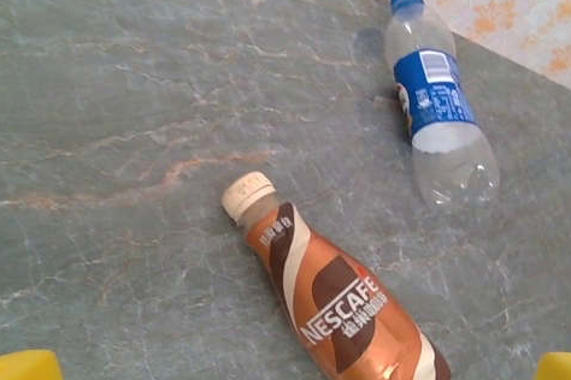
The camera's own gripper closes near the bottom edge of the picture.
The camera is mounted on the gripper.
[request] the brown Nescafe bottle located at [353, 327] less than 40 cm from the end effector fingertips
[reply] Yes
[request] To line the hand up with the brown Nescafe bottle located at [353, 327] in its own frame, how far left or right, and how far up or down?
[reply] Right by 3.0 cm; down by 9.7 cm
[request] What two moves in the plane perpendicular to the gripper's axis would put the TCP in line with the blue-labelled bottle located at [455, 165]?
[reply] Right by 12.5 cm; down by 6.6 cm
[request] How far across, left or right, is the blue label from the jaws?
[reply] Right by 11.1 cm
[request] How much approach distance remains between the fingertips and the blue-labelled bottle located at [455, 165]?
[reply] 28.0 cm
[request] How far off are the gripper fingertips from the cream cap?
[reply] 19.5 cm
